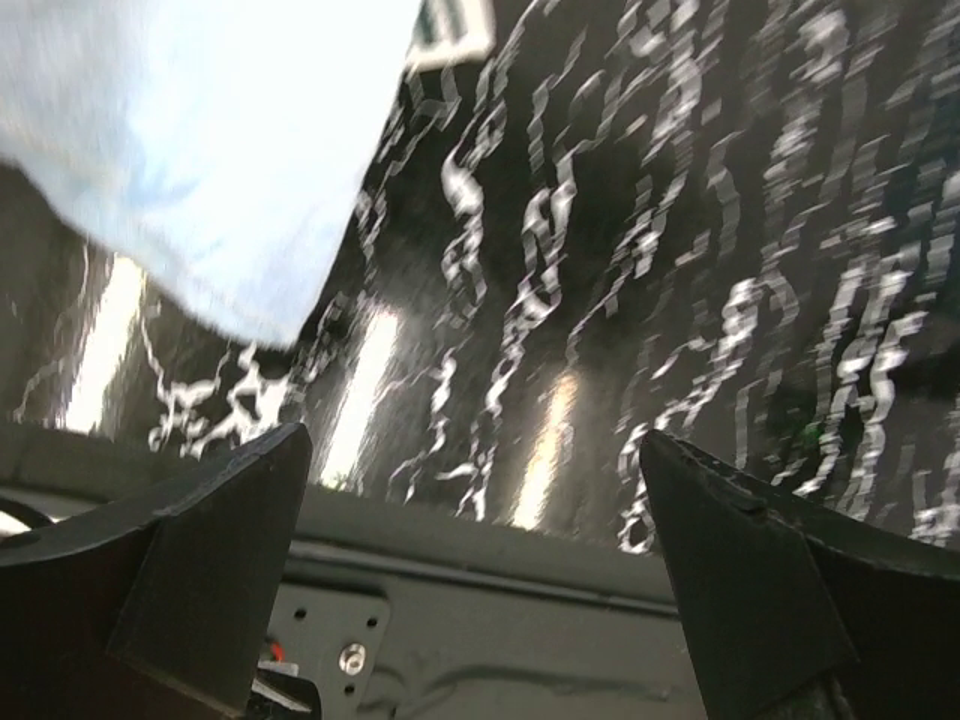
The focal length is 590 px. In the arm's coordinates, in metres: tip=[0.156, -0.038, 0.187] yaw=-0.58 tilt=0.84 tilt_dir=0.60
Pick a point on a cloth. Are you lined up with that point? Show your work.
Cloth: at (198, 134)
Going straight down, the gripper lands at: (349, 368)
Error right in the picture ≈ -0.067 m
Error up in the picture ≈ 0.104 m
Picture right, in the arm's axes = (cos(yaw), sin(yaw)) = (cos(-0.58), sin(-0.58)) = (0.836, -0.548)
Picture up, in the arm's axes = (-sin(yaw), cos(yaw)) = (0.548, 0.836)
Move = error right * picture right + error up * picture up = -0.067 * (0.836, -0.548) + 0.104 * (0.548, 0.836) = (0.001, 0.124) m
New position = tip + move = (0.156, -0.038) + (0.001, 0.124) = (0.157, 0.086) m
Length of the move = sqrt(0.001^2 + 0.124^2) = 0.124 m
Lined up (within 0.02 m)? 0.124 >= 0.02, so no
